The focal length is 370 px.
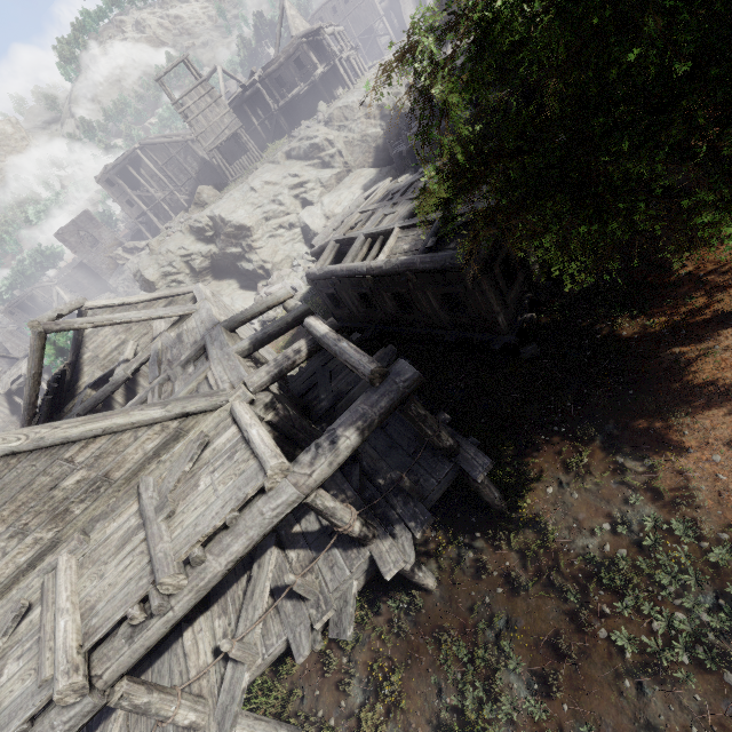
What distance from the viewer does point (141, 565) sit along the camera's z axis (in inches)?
240

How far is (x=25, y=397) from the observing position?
13508mm

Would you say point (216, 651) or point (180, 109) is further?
point (180, 109)

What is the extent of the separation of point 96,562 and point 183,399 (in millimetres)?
3142

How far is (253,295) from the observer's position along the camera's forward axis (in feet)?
86.3

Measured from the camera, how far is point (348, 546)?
745 centimetres

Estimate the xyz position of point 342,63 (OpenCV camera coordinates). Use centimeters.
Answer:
(-212, -2738, 3312)

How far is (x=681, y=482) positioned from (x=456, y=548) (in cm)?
481

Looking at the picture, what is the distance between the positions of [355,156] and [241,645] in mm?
31062

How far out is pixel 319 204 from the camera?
26.7 m

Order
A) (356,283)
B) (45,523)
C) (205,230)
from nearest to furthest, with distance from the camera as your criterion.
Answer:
(45,523), (356,283), (205,230)

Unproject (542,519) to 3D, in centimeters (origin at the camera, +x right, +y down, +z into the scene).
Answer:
(392, 342, 812)

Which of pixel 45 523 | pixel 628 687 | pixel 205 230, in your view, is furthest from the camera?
pixel 205 230

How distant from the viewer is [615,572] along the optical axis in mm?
6848

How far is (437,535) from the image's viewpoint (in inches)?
360

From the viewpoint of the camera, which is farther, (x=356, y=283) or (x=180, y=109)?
(x=180, y=109)

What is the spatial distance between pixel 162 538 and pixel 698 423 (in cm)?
1064

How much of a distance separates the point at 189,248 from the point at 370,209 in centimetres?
1614

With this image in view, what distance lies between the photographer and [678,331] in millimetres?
9125

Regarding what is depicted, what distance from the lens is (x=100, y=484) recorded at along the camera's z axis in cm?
698

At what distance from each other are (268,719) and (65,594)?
4.75 metres

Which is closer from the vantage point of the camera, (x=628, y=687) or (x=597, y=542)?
(x=628, y=687)

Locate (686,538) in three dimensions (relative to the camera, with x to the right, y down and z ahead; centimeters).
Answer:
(584, 313, 666)
